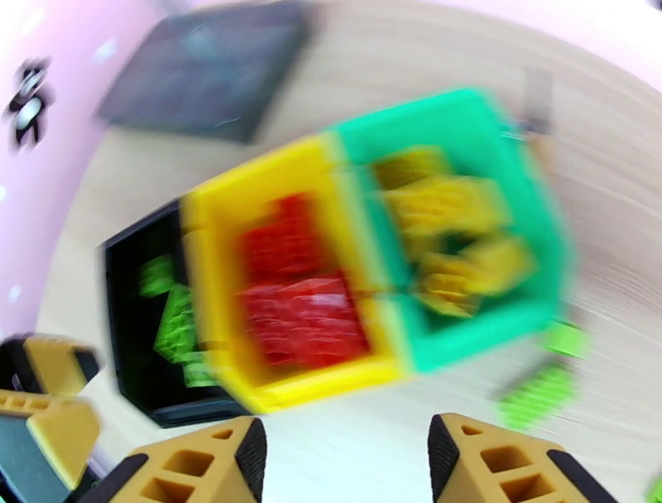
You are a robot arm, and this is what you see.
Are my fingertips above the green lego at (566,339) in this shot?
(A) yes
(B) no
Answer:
(B) no
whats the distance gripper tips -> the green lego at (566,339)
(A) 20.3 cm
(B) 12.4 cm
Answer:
(A) 20.3 cm
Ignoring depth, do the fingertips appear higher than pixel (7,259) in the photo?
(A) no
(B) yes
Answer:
(A) no
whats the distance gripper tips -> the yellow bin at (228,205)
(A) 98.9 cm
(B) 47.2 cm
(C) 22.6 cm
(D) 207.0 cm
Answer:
(C) 22.6 cm
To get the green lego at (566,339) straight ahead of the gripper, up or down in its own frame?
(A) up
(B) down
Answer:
(B) down
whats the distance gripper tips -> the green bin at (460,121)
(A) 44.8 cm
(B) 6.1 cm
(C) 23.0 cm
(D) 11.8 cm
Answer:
(C) 23.0 cm
